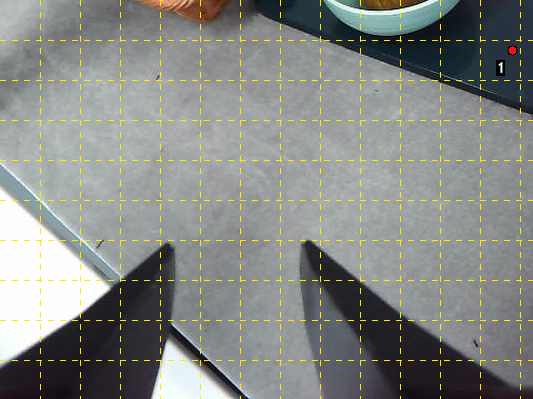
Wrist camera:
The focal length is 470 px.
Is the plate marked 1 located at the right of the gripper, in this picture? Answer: Yep.
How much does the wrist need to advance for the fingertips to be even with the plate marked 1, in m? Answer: 0.232 meters.
